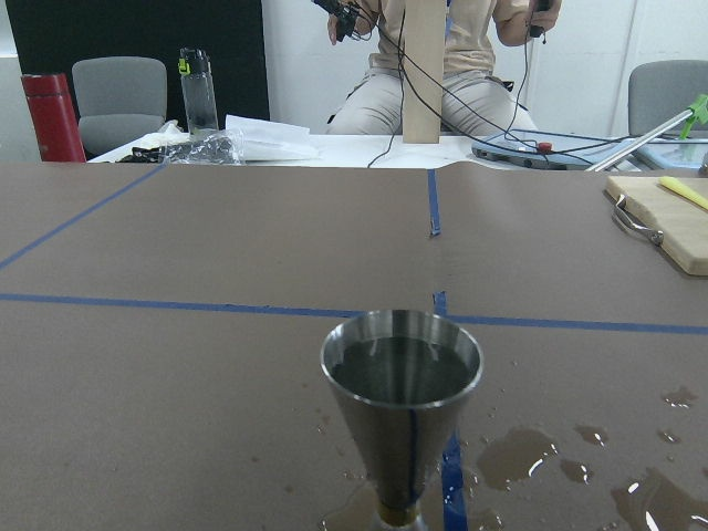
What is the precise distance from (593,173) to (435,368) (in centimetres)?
64.9

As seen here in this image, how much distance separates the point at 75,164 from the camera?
79.4 cm

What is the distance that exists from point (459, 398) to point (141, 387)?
0.248m

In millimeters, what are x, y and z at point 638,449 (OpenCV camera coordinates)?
(148, 94, 267)

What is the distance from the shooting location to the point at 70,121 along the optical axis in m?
0.834

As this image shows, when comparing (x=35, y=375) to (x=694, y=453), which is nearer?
(x=694, y=453)

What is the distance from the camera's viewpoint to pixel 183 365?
1.110 feet

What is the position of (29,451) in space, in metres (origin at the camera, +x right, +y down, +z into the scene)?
(-0.173, 0.098, 0.273)

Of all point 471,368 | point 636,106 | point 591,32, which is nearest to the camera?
point 471,368

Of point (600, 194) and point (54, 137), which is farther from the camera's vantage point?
point (54, 137)

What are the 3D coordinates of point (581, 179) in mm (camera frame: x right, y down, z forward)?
(300, -117, 681)

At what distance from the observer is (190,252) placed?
497 millimetres

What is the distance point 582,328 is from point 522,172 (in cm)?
39.4

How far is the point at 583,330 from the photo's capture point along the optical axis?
14.46 inches

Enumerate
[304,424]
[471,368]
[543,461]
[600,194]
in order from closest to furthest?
1. [471,368]
2. [543,461]
3. [304,424]
4. [600,194]

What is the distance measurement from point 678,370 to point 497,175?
428 mm

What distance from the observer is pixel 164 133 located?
1325mm

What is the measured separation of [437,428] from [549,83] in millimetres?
2659

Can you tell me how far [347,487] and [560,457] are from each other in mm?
110

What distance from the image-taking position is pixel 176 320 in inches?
15.30

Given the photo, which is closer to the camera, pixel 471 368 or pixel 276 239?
pixel 471 368

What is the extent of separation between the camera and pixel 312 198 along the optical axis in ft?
2.082

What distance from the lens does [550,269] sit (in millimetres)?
453
